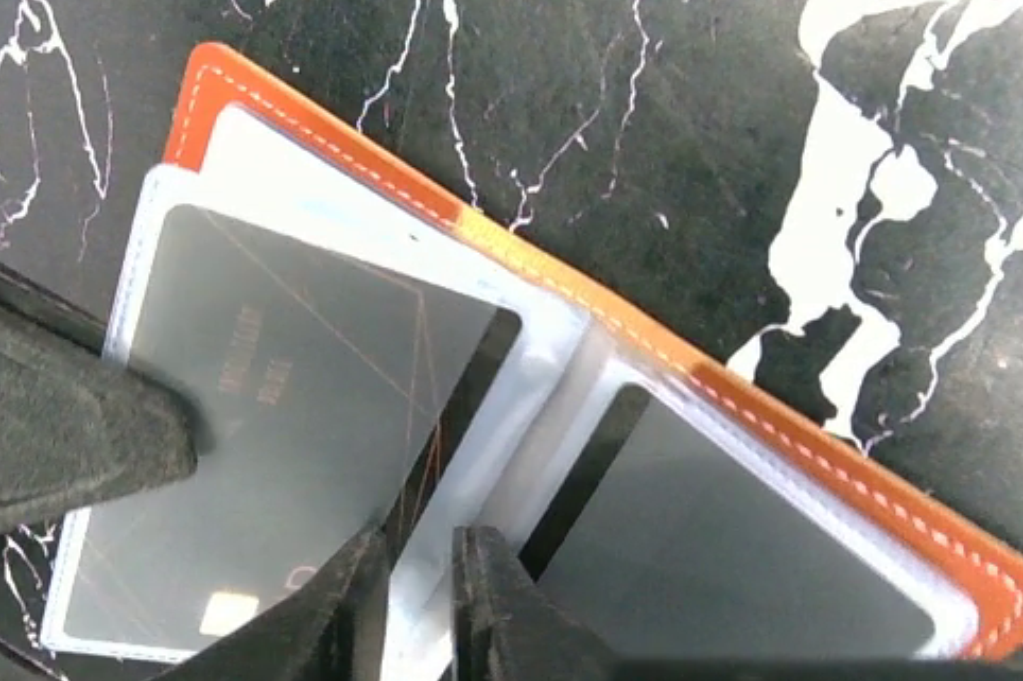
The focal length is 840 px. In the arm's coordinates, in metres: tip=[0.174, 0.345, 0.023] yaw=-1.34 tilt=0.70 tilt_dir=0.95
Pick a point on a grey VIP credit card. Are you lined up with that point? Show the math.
Grey VIP credit card: pixel (332, 374)
Where the gripper would land if it went straight down: (418, 541)
Gap right in the picture ≈ -0.005 m
Gap up in the picture ≈ 0.034 m
Picture right, in the arm's axes = (cos(yaw), sin(yaw)) = (cos(-1.34), sin(-1.34)) = (0.229, -0.973)
Picture up, in the arm's axes = (-sin(yaw), cos(yaw)) = (0.973, 0.229)
Move = gap right × picture right + gap up × picture up = -0.005 × (0.229, -0.973) + 0.034 × (0.973, 0.229) = (0.032, 0.013) m
Target = tip + move = (0.174, 0.345) + (0.032, 0.013) = (0.206, 0.358) m
Distance to move = √(0.032² + 0.013²) = 0.035 m
Lined up (within 0.02 m)? 0.035 ≥ 0.02, so no
